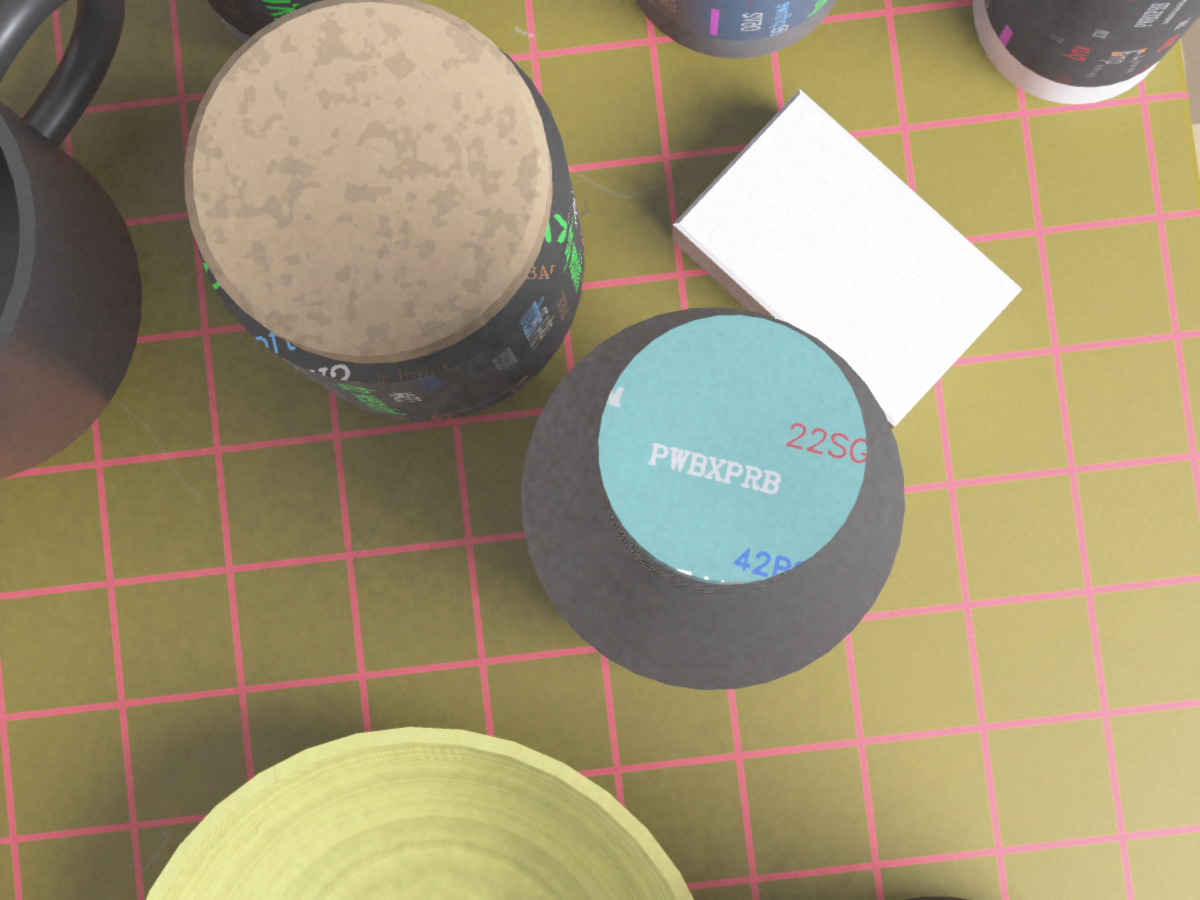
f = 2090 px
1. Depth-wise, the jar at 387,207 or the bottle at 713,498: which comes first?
The bottle.
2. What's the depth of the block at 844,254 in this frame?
446 mm.
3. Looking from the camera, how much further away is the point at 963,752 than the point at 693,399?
224 mm.
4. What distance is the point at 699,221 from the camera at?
448 mm.
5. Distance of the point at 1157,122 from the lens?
469 mm.
